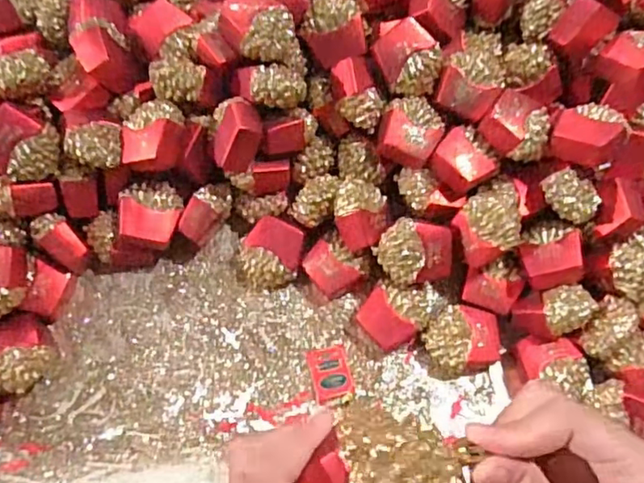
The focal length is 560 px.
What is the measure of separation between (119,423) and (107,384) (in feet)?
0.15

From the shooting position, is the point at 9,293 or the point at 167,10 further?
the point at 167,10

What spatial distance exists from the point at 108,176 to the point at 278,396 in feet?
1.05

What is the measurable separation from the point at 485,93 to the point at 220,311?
39.8cm

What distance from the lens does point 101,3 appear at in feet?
2.27

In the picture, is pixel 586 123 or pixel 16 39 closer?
pixel 586 123

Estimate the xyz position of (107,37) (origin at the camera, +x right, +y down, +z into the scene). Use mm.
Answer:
(-239, -228, 630)

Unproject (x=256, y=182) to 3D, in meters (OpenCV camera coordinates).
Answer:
(-0.079, -0.071, 0.681)

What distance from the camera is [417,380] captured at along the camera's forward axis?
65.0 cm

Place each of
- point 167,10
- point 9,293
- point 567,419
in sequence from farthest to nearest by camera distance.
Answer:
point 167,10 → point 9,293 → point 567,419

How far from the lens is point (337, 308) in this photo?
0.68 m

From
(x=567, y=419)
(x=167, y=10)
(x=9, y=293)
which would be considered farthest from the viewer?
(x=167, y=10)

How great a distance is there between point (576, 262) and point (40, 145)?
597 millimetres

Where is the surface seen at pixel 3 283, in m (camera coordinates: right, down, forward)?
(-0.342, 0.045, 0.607)

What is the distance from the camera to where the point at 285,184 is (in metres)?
0.69

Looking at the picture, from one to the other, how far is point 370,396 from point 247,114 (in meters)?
0.34

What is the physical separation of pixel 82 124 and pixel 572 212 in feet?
1.80

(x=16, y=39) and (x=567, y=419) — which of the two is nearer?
(x=567, y=419)

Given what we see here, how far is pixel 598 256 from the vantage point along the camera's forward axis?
0.65 m

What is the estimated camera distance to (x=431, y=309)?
64.8 cm

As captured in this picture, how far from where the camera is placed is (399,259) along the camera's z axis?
626 mm

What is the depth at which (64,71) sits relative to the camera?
0.67 metres

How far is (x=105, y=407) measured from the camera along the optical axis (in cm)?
63.4
